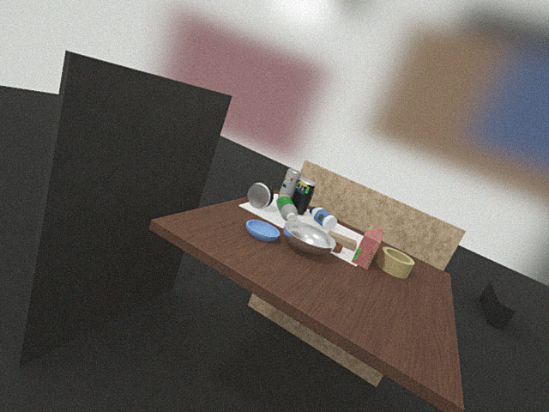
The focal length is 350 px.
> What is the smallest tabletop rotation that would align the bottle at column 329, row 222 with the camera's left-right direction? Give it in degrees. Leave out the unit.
57
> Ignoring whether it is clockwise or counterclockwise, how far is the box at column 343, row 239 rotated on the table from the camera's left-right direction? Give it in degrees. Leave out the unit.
10
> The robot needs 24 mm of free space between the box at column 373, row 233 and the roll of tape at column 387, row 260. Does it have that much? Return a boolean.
False
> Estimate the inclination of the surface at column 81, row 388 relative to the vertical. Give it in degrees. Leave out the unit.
90
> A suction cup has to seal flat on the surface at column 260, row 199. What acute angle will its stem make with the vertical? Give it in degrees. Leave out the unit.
90
